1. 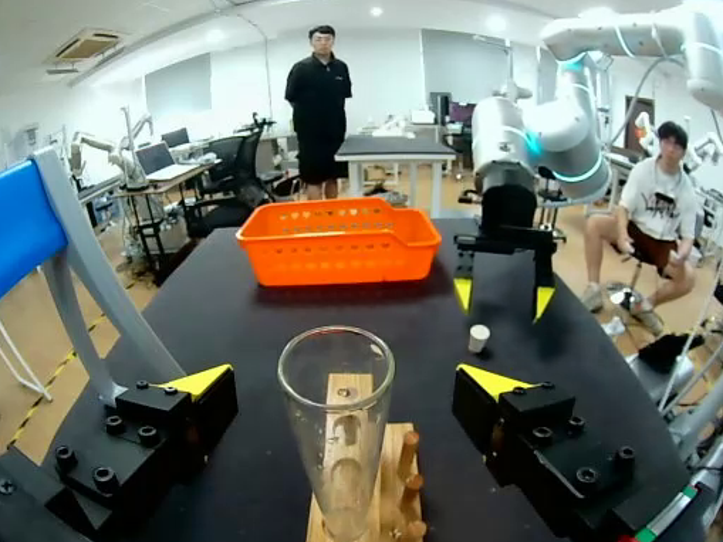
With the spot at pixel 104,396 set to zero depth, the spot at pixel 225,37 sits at 303 centimeters.
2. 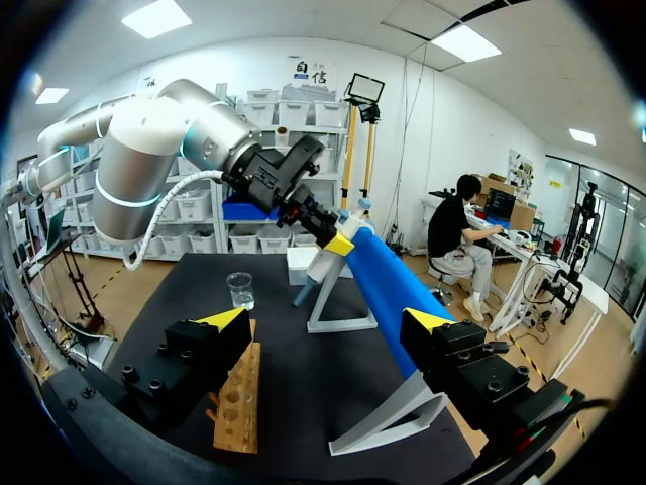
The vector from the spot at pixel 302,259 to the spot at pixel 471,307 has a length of 164 centimeters.
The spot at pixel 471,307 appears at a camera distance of 145 centimeters.
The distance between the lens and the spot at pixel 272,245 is 197 centimeters.
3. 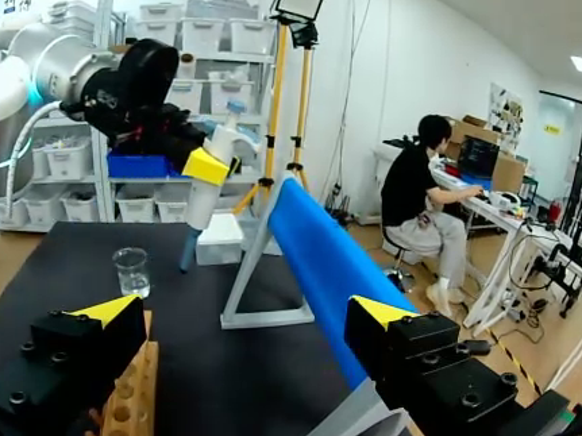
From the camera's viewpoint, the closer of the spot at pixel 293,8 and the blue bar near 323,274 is the blue bar near 323,274.
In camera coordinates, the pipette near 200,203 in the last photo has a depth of 29 centimeters.
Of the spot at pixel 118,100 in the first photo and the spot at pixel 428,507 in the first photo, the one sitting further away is the spot at pixel 118,100 in the first photo.
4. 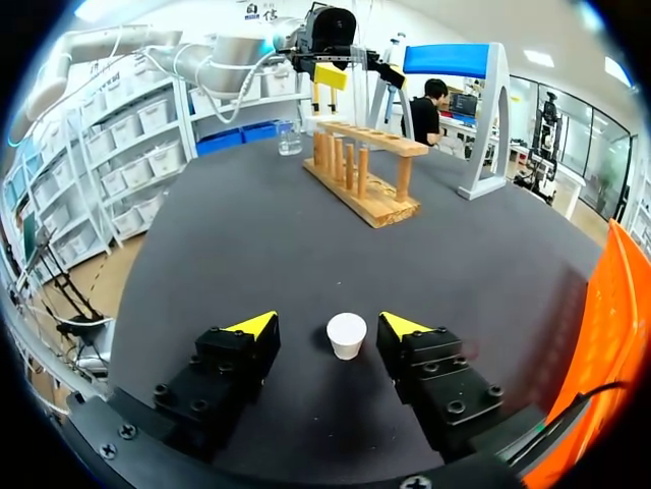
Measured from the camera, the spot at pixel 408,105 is 45 centimeters away.
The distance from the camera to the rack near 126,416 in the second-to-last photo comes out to 20 centimeters.
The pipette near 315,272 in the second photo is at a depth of 33 centimeters.
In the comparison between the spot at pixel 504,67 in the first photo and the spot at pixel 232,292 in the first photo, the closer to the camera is the spot at pixel 232,292 in the first photo.
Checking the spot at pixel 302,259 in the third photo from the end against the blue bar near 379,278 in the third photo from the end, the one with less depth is the blue bar near 379,278 in the third photo from the end.
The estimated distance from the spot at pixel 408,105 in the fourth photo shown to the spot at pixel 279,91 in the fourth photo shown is 155 centimeters.
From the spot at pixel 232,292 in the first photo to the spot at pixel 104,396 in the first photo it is 25 centimeters.
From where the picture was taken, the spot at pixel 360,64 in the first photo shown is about 412 centimeters away.
